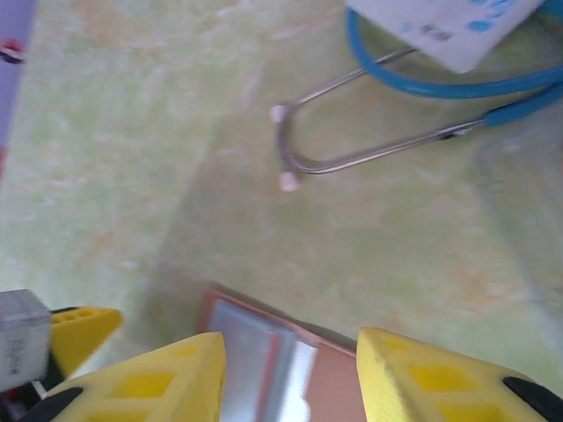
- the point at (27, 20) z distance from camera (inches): 20.2
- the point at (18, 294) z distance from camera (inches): 7.7
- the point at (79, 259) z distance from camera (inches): 14.6
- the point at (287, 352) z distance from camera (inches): 9.6
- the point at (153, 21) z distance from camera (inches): 13.5
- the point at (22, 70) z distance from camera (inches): 18.3
